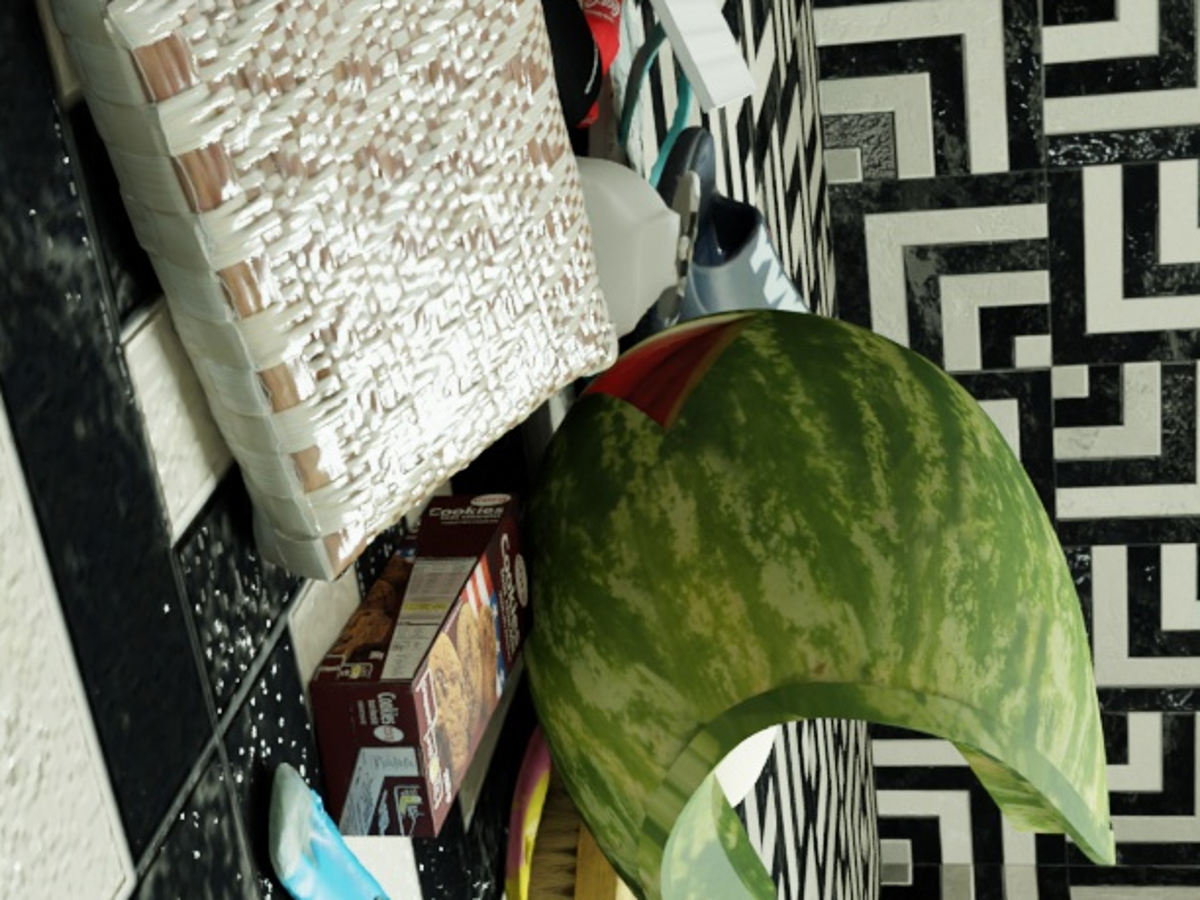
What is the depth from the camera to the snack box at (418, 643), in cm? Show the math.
Opposite edges: (490, 493), (349, 836)
True size across the line of sight ≈ 12.2 cm
Size in the image = √((490 − 349)² + (836 − 493)²) = 371 px
Focal length ≈ 1800 px
Distance from the camera = focal length × true size ÷ size in the image = 1800 × 12.2 ÷ 371 = 59.2 cm
